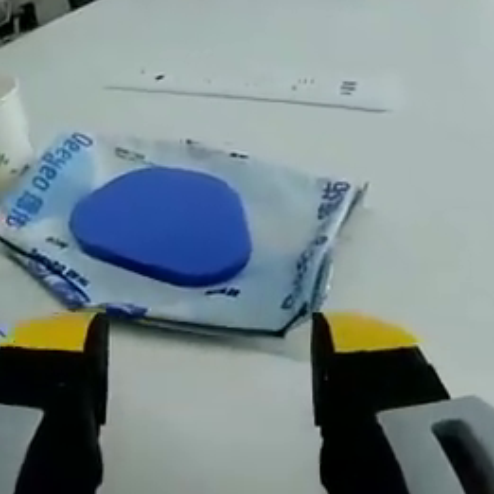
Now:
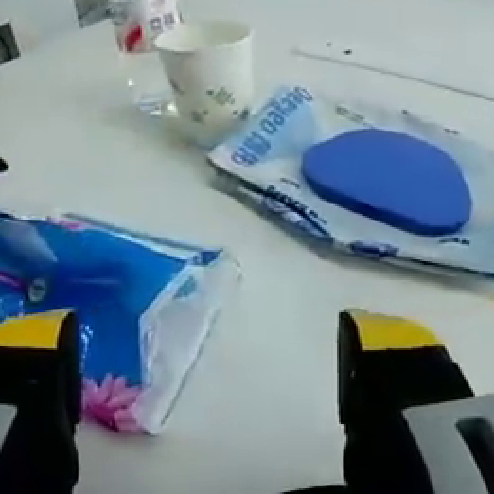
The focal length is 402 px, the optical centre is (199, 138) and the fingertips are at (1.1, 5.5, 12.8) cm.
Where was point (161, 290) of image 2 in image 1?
out of view
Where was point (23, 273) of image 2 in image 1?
out of view
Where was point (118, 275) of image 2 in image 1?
out of view
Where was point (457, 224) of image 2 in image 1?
[227, 270]
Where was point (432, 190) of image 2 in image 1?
[203, 232]
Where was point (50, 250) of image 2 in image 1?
out of view
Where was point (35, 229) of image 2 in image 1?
out of view
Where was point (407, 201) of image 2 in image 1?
[172, 249]
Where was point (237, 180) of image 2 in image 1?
[8, 245]
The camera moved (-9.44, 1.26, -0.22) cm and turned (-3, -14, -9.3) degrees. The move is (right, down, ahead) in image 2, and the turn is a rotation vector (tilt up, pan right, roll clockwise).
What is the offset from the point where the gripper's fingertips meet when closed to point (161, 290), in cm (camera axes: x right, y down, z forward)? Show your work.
In image 1: out of view, so can't triangulate
Estimated depth ≈ 15.0 cm
Right of the camera ≈ -1.5 cm
Down from the camera ≈ 6.0 cm
Offset = (right, down, depth) - fingertips = (-1.5, 6.0, 15.0) - (1.1, 5.5, 12.8) = (-2.6, 0.5, 2.2) cm
Between the fingers? no
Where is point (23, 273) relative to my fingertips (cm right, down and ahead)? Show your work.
In image 1: out of view, so can't triangulate
Estimated depth ≈ 18.6 cm
Right of the camera ≈ -9.2 cm
Down from the camera ≈ 7.0 cm
Offset = (right, down, depth) - fingertips = (-9.2, 7.0, 18.6) - (1.1, 5.5, 12.8) = (-10.3, 1.5, 5.8) cm
Between the fingers? no
